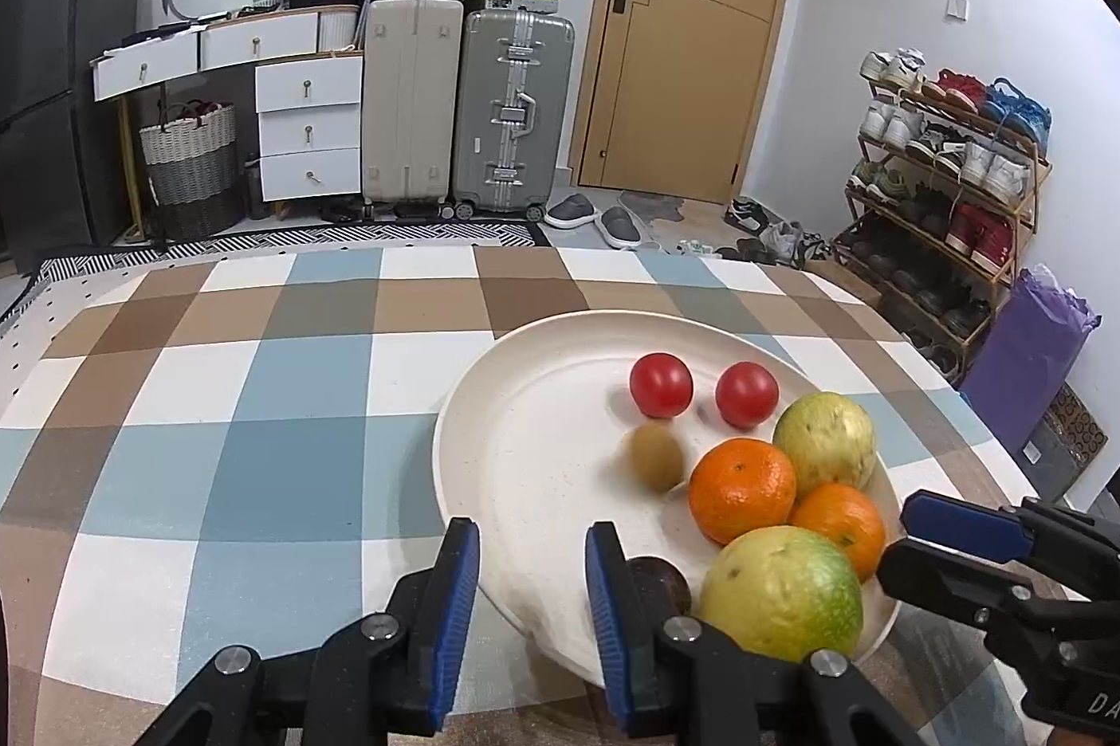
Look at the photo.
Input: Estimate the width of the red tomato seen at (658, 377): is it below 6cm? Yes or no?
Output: yes
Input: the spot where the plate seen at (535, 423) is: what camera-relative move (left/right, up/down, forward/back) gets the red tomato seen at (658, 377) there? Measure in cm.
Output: left by 5.4 / down by 2.0 / back by 0.2
